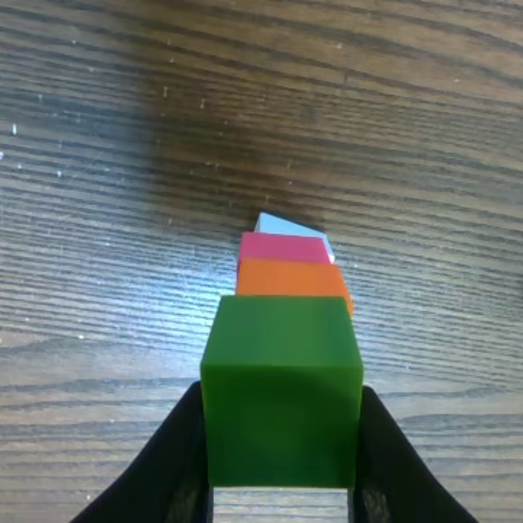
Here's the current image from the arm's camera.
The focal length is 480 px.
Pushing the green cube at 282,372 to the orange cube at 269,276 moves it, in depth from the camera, farther
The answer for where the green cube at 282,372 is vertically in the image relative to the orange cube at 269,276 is down.
